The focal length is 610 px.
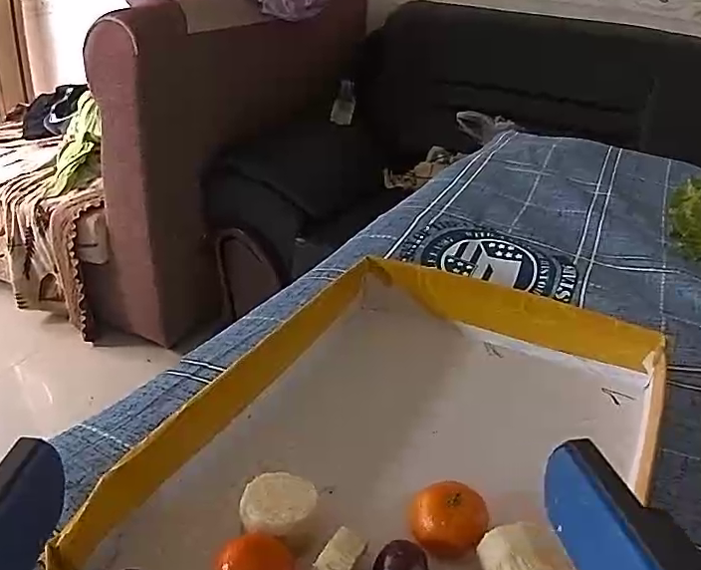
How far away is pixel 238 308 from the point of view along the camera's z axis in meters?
1.652

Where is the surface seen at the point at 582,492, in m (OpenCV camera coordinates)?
(0.040, 0.036, 0.096)

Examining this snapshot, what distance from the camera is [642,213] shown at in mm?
616

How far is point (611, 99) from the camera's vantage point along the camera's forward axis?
1468mm

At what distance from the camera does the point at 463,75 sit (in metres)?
1.652

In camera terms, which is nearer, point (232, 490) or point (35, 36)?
point (232, 490)

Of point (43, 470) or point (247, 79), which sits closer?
point (43, 470)

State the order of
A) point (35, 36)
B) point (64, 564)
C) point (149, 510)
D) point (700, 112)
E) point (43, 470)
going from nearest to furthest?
point (43, 470)
point (64, 564)
point (149, 510)
point (700, 112)
point (35, 36)

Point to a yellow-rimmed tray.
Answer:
(509, 299)

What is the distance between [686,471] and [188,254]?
1406mm

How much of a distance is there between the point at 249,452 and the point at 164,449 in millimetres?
55

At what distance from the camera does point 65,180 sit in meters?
1.685

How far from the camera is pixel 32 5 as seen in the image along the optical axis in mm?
2726

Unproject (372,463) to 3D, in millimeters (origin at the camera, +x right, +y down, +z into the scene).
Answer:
(13, 100, 332)

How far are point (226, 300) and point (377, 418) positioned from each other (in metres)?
1.356

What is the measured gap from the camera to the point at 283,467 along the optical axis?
0.327 metres

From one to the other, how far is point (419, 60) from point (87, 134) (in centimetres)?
109.6

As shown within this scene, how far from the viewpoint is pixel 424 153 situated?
165.8 cm
